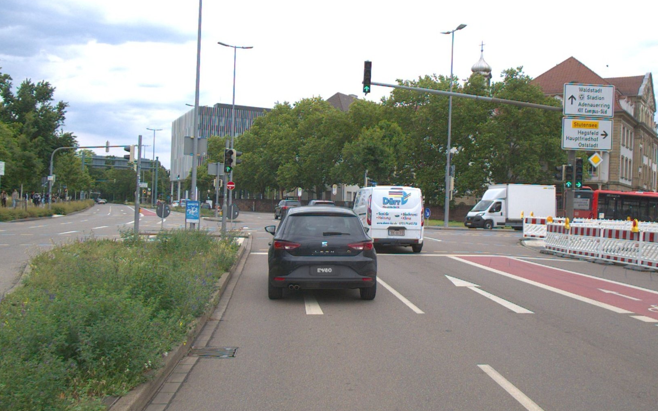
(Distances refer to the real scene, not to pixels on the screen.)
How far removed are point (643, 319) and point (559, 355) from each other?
313 cm

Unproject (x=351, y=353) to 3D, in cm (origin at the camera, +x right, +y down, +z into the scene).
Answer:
(24, 150, 694)

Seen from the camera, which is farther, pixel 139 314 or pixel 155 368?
pixel 139 314

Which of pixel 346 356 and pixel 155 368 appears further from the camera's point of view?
pixel 346 356

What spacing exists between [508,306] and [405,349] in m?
3.63

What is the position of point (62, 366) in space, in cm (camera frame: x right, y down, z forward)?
(-174, 100, 431)

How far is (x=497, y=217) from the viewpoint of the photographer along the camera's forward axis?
4527cm

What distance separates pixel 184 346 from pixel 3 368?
5.60 ft

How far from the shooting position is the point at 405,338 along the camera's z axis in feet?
25.3

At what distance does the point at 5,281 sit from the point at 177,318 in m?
6.68

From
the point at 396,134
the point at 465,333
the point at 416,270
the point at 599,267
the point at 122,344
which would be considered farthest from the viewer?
the point at 396,134

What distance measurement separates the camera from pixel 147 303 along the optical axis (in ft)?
22.0

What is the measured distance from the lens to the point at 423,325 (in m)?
8.61

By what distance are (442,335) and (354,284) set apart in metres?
1.82

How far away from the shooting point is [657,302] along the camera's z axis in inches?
428

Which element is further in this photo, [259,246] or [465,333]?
[259,246]

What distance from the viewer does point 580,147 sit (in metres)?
23.9

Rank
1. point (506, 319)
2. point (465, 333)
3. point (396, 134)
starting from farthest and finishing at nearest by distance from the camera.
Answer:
1. point (396, 134)
2. point (506, 319)
3. point (465, 333)

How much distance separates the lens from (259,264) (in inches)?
652

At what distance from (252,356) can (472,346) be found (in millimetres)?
2447

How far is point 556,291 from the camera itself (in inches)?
477

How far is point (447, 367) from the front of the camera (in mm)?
6426

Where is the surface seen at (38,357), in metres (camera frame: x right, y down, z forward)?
(-2.02, 1.01, 4.58)
